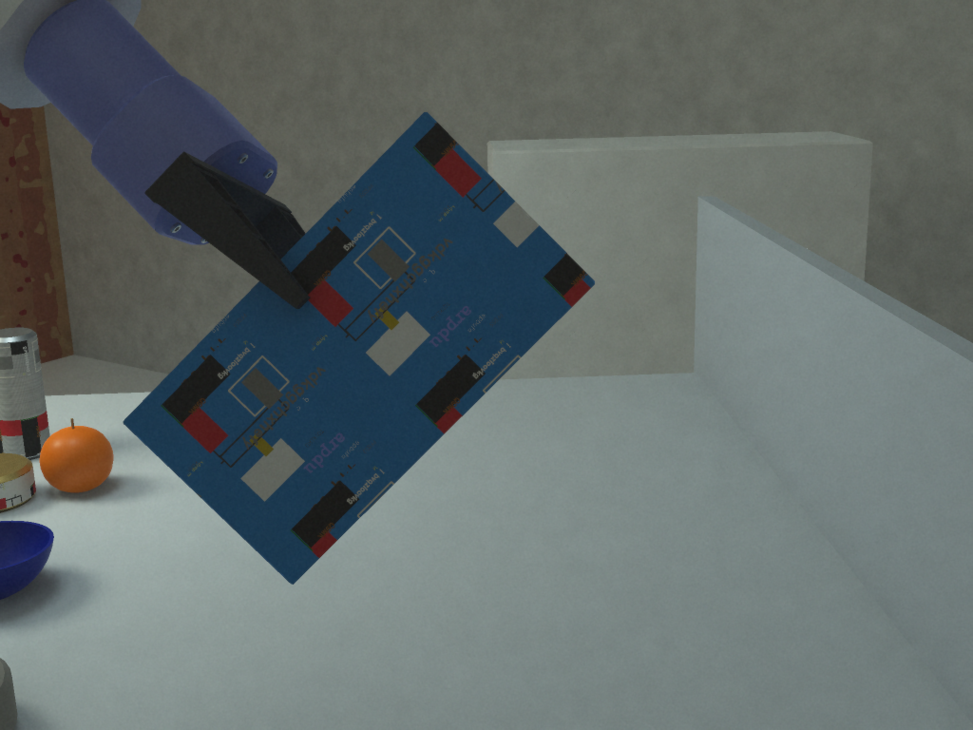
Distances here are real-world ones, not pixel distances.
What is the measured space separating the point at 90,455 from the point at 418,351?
0.760 metres

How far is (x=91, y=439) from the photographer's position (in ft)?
3.746

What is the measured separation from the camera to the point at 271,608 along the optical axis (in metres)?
0.914

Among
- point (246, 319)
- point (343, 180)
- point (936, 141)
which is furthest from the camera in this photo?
point (343, 180)

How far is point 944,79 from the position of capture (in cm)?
254.2

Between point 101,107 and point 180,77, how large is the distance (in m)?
0.036

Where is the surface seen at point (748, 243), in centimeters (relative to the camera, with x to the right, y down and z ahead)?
(27.2, -12.6, 123.6)

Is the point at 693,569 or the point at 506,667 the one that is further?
the point at 693,569

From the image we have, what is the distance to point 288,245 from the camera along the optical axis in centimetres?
54.2

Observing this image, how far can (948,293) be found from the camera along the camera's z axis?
2.643 m

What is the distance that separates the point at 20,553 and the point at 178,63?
3.147m

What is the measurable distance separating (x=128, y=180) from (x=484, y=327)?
154 millimetres

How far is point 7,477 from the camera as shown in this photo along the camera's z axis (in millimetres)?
1110

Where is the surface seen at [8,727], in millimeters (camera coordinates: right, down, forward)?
(-300, 227, 744)

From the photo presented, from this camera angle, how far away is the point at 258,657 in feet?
2.765

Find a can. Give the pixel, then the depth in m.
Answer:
(22, 394), 1.230 m

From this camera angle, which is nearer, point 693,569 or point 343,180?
point 693,569

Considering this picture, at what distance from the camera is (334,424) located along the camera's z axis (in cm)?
46.9
